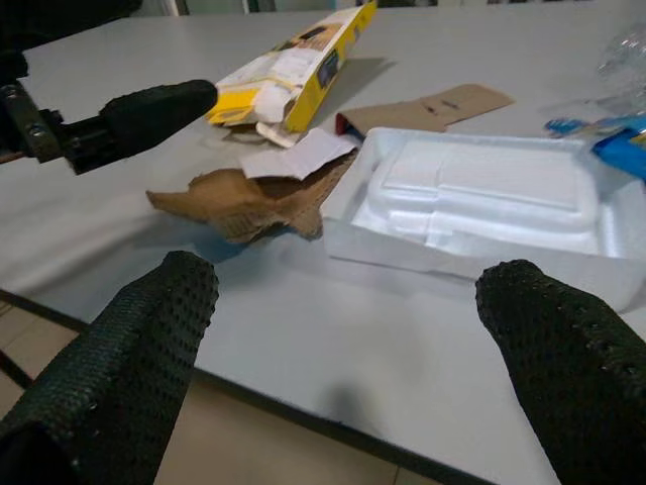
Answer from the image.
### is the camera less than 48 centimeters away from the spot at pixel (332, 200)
yes

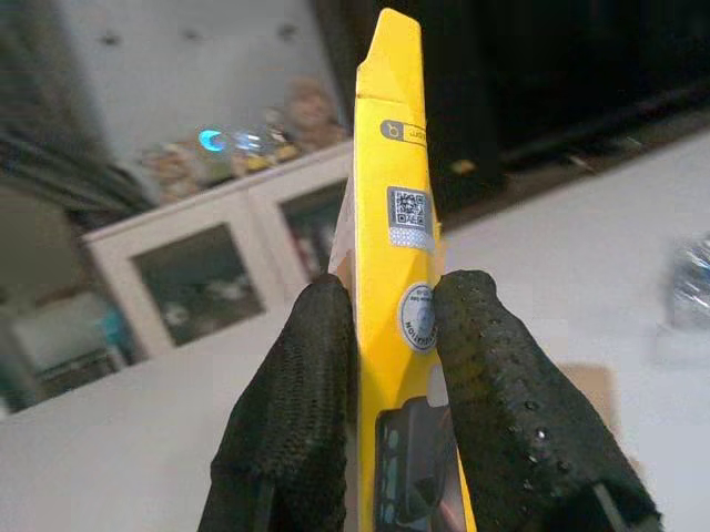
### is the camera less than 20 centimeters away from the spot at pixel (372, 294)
yes

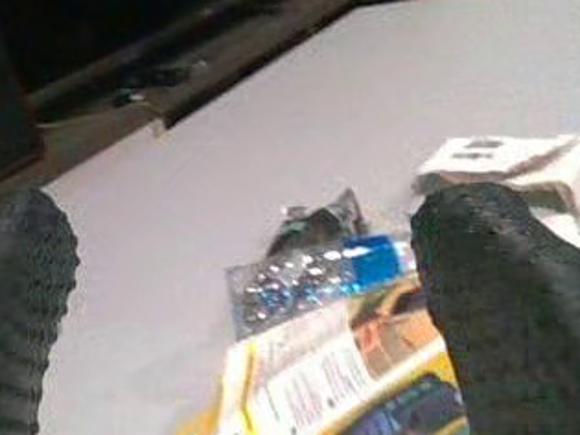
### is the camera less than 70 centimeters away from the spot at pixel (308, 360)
yes

